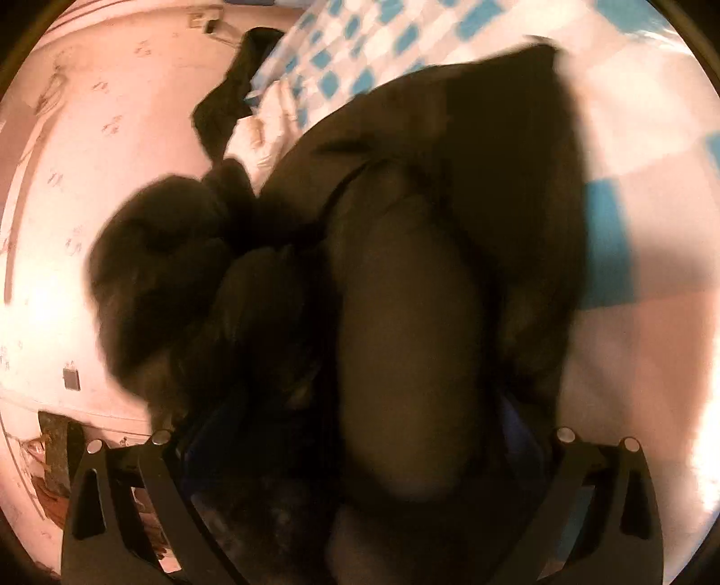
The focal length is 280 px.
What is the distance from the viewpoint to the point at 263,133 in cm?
58.4

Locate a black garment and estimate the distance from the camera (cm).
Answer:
[229,104], 68.7 cm

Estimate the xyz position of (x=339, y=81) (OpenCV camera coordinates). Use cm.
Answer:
(-4.1, -42.9, 41.2)

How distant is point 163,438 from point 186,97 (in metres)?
1.381

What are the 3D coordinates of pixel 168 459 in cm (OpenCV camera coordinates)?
(-5.6, 4.6, 5.7)

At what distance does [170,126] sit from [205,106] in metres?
0.241

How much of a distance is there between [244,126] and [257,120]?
0.141 ft

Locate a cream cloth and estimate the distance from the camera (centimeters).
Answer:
[266, 131], 56.3 centimeters

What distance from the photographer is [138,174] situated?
742 mm

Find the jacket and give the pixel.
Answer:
[450,179]

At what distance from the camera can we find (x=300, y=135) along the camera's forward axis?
0.551 metres

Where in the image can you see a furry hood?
(157,269)

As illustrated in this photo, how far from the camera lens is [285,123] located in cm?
54.6

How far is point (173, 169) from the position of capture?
810 millimetres

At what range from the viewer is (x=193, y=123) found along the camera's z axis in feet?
2.370

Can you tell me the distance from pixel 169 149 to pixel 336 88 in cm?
83.1

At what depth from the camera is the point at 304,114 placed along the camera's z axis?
1.724 feet

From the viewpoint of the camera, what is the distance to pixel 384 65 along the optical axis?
0.285m
